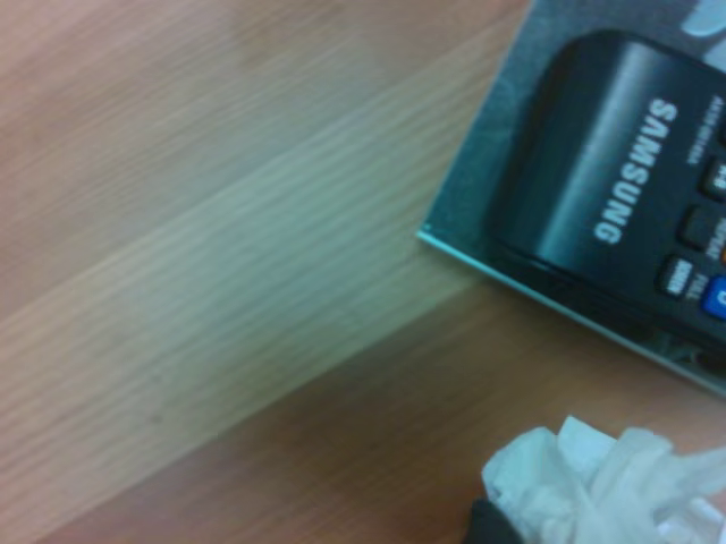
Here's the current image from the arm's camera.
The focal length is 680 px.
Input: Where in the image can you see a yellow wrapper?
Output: Not in view
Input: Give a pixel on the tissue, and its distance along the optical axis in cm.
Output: column 601, row 482, 14 centimetres
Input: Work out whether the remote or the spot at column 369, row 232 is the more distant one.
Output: The spot at column 369, row 232
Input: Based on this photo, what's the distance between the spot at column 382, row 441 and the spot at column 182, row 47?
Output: Around 10 centimetres
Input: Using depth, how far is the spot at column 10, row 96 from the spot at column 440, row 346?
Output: Around 11 centimetres
